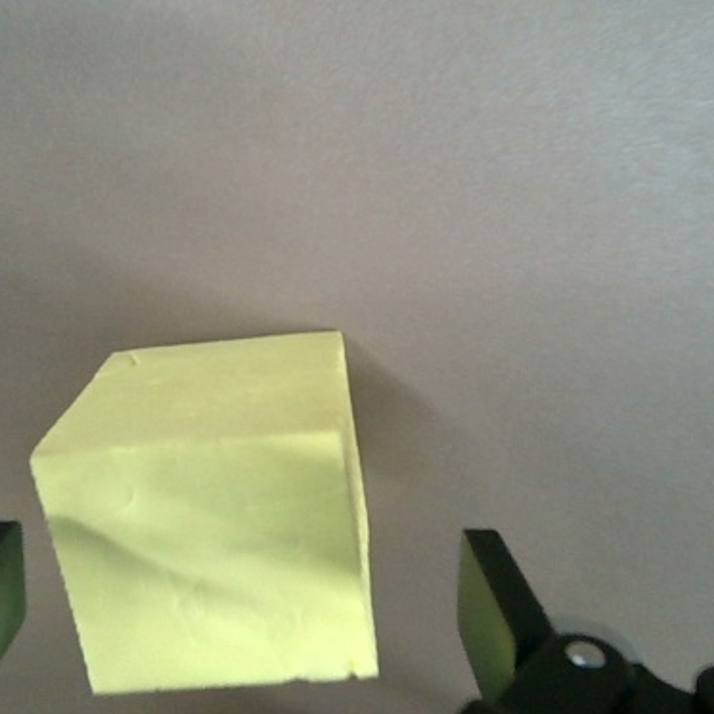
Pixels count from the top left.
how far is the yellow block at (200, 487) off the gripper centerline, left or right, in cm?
It comes to 0.7 centimeters left.
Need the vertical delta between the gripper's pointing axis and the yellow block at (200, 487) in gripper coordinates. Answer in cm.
Offset is 2.4 centimeters up.
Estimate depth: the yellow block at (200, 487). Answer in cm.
The depth is 14.5 centimeters.
